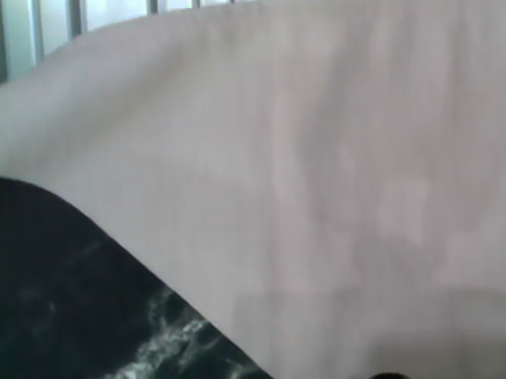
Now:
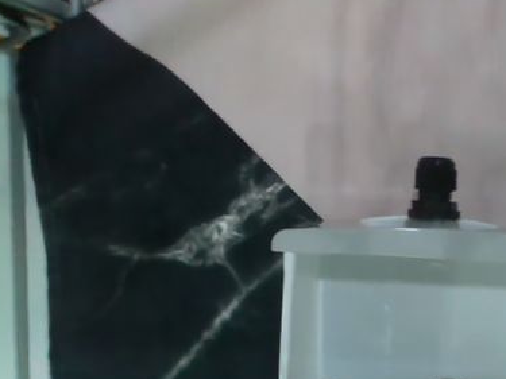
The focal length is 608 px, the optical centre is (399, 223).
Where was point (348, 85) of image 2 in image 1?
[279, 197]
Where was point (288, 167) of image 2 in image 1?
[208, 301]
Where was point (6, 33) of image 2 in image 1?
out of view
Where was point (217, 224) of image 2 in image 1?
[124, 375]
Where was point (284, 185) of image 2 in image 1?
[204, 322]
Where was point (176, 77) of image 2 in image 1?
[59, 198]
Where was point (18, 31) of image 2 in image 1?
out of view
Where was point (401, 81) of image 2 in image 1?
[344, 189]
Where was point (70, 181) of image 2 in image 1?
out of view
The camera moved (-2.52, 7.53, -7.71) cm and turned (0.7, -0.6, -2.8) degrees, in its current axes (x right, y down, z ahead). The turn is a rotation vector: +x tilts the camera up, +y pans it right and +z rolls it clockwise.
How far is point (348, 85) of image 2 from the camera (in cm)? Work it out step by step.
Same point in image 1: (279, 197)
Lens distortion: small
Corrected for the turn = (279, 197) rotated by (-0.7, 0.6, 2.8) degrees = (287, 199)
Disparity in y = 199 - 85 = 114 px
Pixels from centre = 199 - 223 = -24 px
Depth = (focal length * move down - pixels from centre * move ahead) / disparity = (608 * 7.53 - (-24) * (-7.71)) / 114 = (4578.24 - 185.04) / 114 = 4393.2 / 114 = 38.5 cm
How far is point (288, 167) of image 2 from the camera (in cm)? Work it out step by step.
Same point in image 1: (208, 301)
Lens distortion: small
Corrected for the turn = (208, 301) rotated by (-0.7, 0.6, 2.8) degrees = (211, 299)
Disparity in y = 299 - 167 = 132 px
Pixels from centre = 299 - 223 = 76 px
Depth = (focal length * move down - pixels from centre * move ahead) / disparity = (608 * 7.53 - 76 * (-7.71)) / 132 = (4578.24 - (-585.96)) / 132 = 5164.2 / 132 = 39.1 cm
